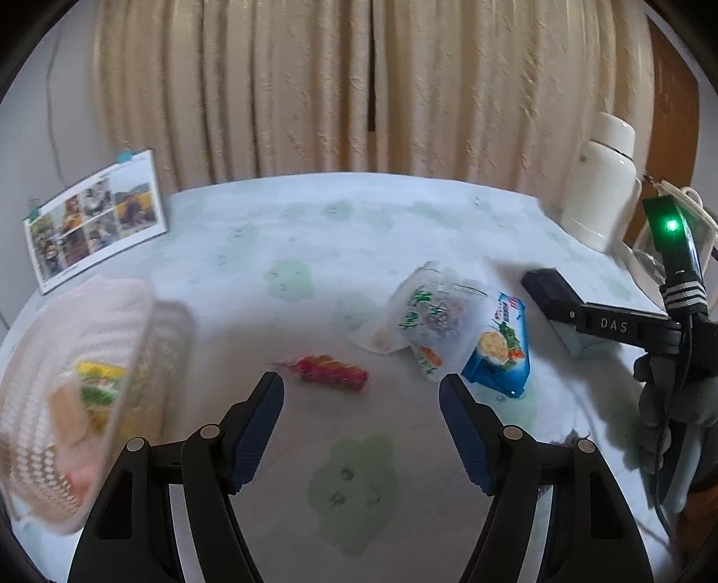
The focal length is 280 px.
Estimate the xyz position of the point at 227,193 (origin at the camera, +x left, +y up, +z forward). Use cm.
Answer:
(21.8, 18.4, 39.4)

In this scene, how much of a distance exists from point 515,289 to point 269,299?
0.237m

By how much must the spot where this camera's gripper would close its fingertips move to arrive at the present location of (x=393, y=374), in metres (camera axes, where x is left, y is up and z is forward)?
(-0.023, -0.011, 0.046)

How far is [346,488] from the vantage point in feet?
0.393

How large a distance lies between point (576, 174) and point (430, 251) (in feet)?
1.138

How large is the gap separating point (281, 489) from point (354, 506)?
3.9cm

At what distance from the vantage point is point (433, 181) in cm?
41.2

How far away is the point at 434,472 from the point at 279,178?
1.424ft

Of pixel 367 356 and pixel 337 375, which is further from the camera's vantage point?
pixel 367 356

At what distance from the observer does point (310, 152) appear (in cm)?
78.9

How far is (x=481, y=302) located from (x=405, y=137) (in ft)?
2.339

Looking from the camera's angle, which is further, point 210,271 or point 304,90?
point 304,90

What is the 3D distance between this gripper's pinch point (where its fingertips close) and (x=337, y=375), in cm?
3.1

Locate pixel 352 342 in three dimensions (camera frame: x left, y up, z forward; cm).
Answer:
(0.5, -2.8, 19.7)

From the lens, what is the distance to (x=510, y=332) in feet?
0.585

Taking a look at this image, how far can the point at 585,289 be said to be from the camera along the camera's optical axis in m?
0.255

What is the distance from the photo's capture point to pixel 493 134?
0.749m

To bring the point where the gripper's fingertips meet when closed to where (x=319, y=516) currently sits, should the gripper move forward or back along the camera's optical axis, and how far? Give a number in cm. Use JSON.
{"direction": "back", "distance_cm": 2.3}

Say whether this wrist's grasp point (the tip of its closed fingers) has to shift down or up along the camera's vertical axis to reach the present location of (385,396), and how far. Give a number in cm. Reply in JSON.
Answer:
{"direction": "down", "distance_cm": 2.2}

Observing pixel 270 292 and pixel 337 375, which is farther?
pixel 270 292

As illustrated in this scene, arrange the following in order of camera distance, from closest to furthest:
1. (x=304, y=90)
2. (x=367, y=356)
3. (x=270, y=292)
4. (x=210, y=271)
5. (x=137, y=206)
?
(x=367, y=356) → (x=270, y=292) → (x=210, y=271) → (x=137, y=206) → (x=304, y=90)

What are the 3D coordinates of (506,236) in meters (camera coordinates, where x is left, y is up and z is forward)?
(-0.204, 0.093, 0.336)

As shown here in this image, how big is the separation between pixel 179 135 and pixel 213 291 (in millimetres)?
795

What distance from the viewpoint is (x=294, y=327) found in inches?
8.13

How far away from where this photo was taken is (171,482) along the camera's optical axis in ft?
0.185

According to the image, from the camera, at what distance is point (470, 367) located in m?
0.163

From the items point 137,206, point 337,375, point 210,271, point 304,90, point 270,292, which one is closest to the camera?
point 337,375
